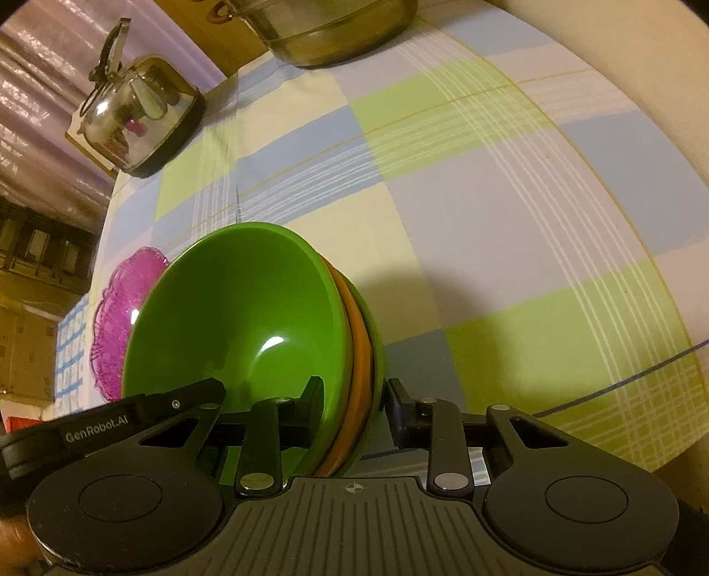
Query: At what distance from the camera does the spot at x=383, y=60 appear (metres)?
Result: 0.352m
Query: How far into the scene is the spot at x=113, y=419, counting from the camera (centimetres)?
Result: 11.1cm
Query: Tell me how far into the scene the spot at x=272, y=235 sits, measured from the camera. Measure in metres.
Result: 0.142m
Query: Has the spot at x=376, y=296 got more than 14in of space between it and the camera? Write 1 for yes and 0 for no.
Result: 0
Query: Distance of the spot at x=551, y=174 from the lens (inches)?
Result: 8.6in
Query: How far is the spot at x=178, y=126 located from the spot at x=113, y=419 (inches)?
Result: 21.6in
